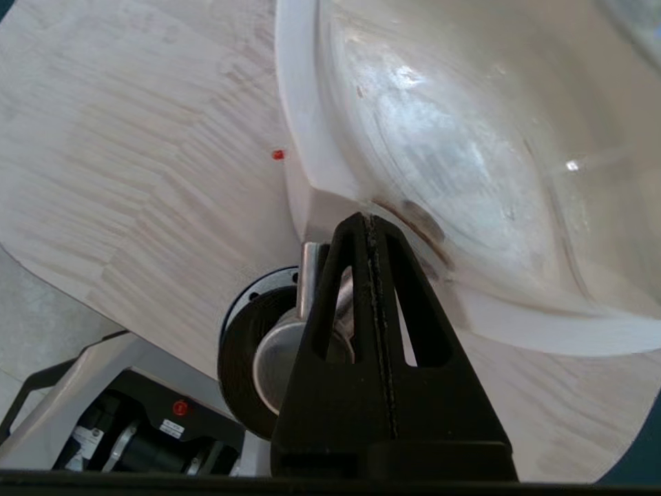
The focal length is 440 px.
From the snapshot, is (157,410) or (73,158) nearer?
(73,158)

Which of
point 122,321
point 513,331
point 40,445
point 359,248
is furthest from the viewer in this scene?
point 40,445

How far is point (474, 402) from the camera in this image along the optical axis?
0.077 metres

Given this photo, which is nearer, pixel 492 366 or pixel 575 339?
pixel 575 339

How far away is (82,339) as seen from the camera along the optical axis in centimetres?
114.7

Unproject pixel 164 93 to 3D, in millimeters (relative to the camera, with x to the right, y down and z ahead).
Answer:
(-141, -131, 370)

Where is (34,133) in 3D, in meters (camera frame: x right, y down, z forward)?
(-0.245, -0.095, 0.356)

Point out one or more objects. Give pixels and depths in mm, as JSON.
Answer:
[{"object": "tap", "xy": [279, 351], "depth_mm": 133}]

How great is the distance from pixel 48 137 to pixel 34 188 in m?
0.044

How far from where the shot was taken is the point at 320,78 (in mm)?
132

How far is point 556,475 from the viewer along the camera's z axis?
368 millimetres

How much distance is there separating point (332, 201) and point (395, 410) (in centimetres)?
7.1

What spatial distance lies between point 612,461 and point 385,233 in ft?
1.263

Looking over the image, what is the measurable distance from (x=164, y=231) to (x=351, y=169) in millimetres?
273

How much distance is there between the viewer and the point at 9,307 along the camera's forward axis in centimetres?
115.0

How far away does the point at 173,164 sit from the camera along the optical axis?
0.366 m

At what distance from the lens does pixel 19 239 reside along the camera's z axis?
34.9cm

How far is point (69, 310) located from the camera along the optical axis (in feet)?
3.780
